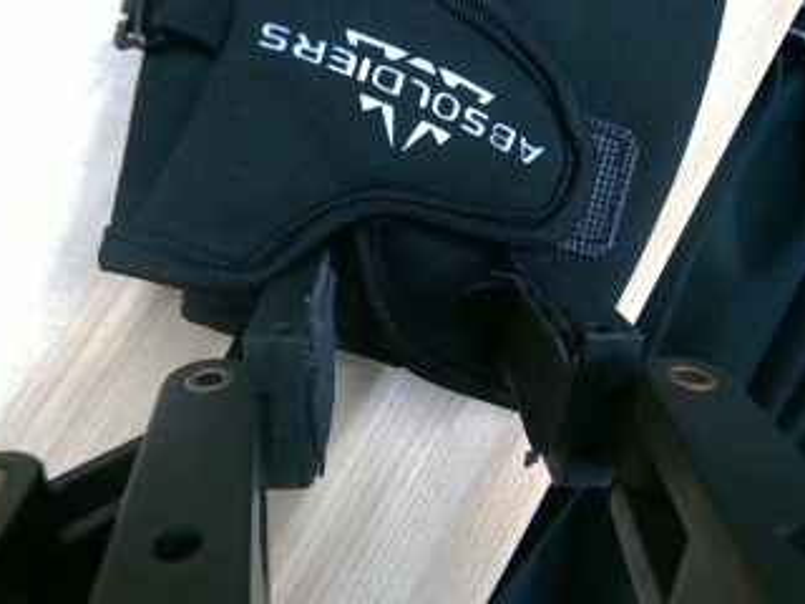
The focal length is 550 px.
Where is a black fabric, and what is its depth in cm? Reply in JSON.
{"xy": [300, 154], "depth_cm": 8.7}
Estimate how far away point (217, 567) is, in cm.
4.7
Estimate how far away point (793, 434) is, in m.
0.173
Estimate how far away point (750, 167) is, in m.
0.217
